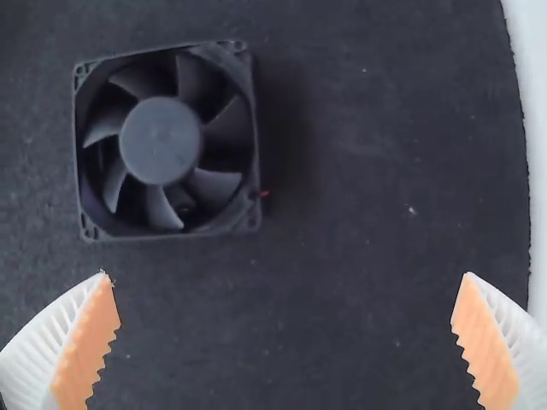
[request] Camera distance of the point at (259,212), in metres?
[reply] About 0.213 metres
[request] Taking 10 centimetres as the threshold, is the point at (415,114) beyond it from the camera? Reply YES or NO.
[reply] YES
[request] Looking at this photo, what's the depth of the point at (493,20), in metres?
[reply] About 0.231 metres
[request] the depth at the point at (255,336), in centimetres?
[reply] About 25.3 centimetres
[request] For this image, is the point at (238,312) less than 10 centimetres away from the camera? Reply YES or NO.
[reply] NO
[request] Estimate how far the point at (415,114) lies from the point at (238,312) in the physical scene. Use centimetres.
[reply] About 14.4 centimetres
